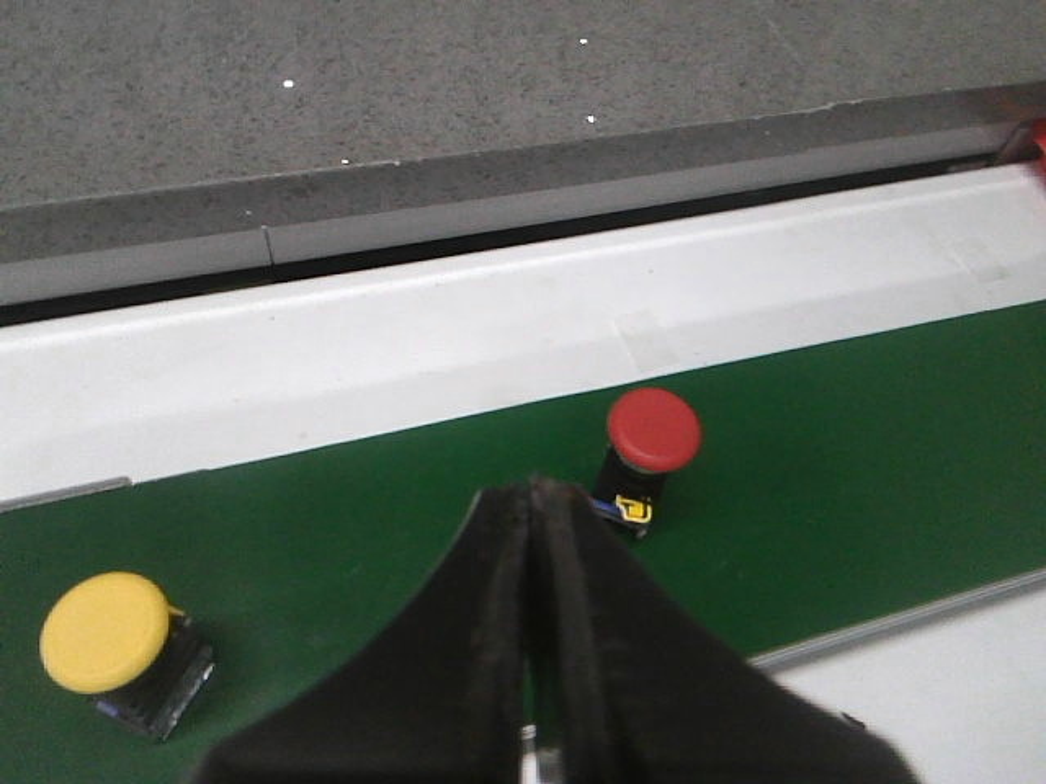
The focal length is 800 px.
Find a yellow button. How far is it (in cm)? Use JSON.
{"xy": [103, 632], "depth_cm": 25.7}
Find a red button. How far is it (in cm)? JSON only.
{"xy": [656, 432], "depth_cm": 33.2}
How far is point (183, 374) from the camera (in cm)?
48.0
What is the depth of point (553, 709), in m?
0.091
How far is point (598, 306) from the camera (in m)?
0.545
